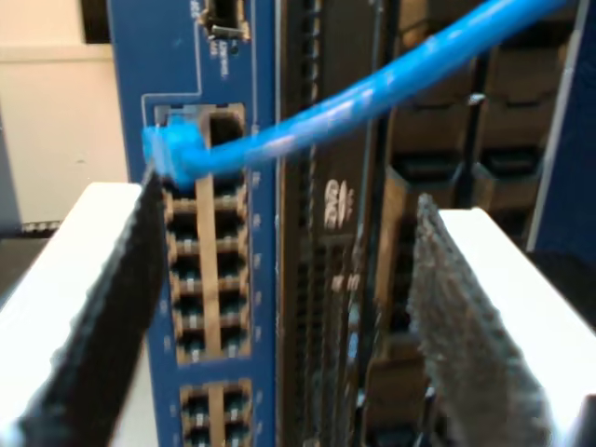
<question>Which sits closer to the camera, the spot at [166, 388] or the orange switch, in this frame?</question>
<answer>not in view</answer>
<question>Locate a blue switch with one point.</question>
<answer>[141, 75]</answer>
